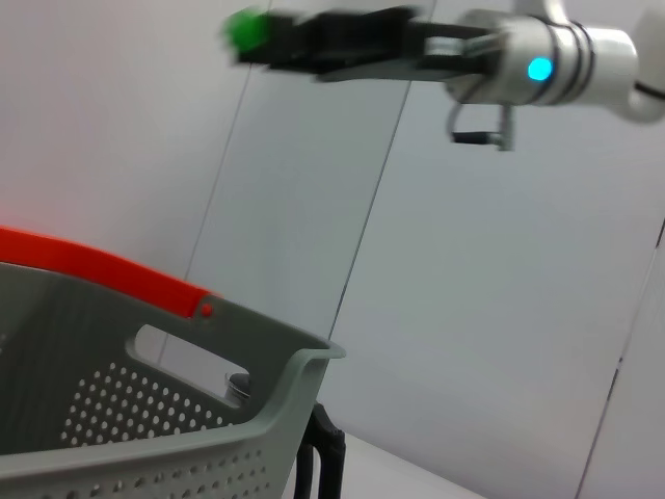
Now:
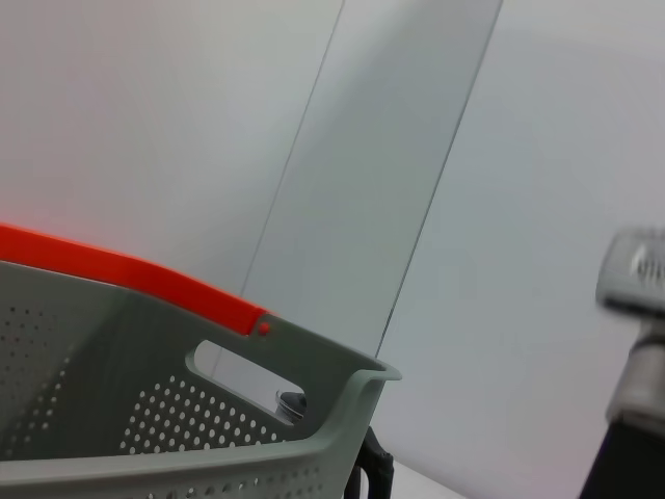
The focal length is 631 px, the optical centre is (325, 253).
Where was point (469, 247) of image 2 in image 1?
[418, 223]
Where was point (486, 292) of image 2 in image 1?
[437, 267]
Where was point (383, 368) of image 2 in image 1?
[327, 346]
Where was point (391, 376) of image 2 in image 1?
[335, 354]
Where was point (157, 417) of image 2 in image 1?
[98, 406]
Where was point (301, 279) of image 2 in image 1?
[250, 259]
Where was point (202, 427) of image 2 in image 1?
[145, 414]
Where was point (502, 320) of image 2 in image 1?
[452, 294]
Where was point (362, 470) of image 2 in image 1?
[314, 448]
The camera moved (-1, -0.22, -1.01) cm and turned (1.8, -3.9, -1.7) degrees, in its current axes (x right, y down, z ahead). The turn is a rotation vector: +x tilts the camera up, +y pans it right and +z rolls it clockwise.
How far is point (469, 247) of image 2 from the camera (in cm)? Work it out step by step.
Match in image 1: (418, 223)
Lens distortion: small
Corrected for the turn = (418, 223) rotated by (-1.8, 3.9, 1.7) degrees = (463, 246)
Disparity in x = 463 - 469 = -6 px, too small to triangulate
Depth by eye ≈ 92.3 cm
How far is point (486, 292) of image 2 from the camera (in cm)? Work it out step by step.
Match in image 1: (437, 267)
Lens distortion: small
Corrected for the turn = (437, 267) rotated by (-1.8, 3.9, 1.7) degrees = (481, 291)
Disparity in x = 481 - 486 = -5 px, too small to triangulate
Depth by eye ≈ 90.7 cm
